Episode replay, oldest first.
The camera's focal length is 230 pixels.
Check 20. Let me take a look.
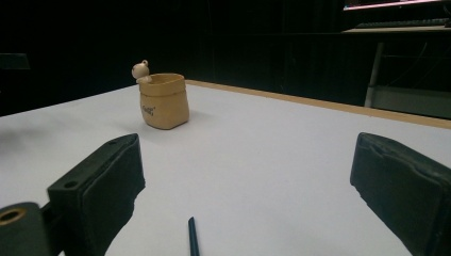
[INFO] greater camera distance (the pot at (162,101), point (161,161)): the pot at (162,101)
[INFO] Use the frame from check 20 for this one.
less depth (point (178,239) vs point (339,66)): point (178,239)
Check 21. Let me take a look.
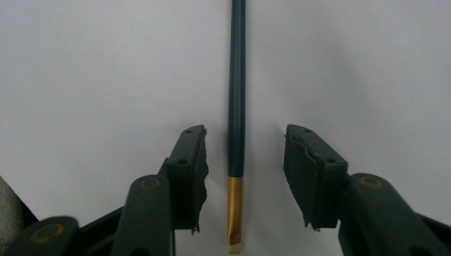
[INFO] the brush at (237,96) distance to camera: 111 mm
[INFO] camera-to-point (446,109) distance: 109 mm
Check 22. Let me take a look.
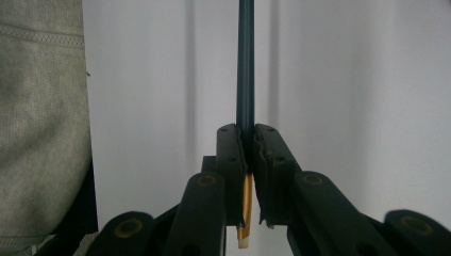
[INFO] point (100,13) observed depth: 173 mm
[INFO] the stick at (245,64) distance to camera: 94 mm
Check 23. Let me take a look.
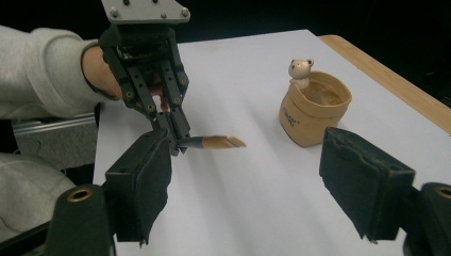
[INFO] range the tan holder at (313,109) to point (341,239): 143 mm
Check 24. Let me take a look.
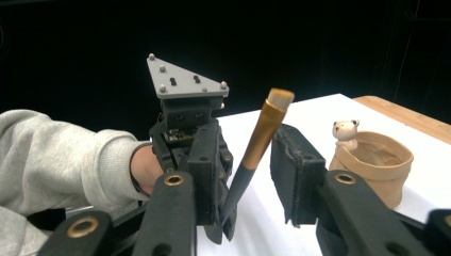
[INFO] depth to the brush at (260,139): 85 mm
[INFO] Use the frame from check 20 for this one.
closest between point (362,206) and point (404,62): point (362,206)
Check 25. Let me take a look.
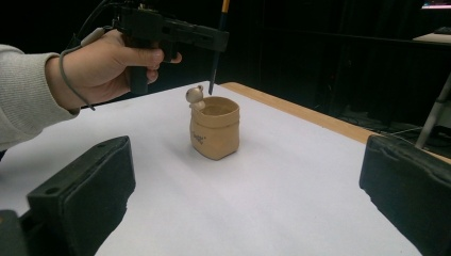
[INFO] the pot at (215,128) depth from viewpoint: 335 mm
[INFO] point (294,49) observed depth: 1497 mm
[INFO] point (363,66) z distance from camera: 1788 mm
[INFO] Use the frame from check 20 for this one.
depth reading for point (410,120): 389 mm
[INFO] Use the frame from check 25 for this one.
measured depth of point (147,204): 282 mm
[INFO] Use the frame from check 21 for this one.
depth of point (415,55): 107 mm
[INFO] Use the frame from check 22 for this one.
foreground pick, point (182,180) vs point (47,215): point (182,180)
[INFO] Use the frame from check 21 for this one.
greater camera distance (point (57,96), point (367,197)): point (57,96)
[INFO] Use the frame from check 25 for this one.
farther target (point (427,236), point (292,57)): point (292,57)
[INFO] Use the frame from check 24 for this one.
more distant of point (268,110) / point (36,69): point (36,69)
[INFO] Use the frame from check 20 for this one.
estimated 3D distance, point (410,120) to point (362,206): 277 mm
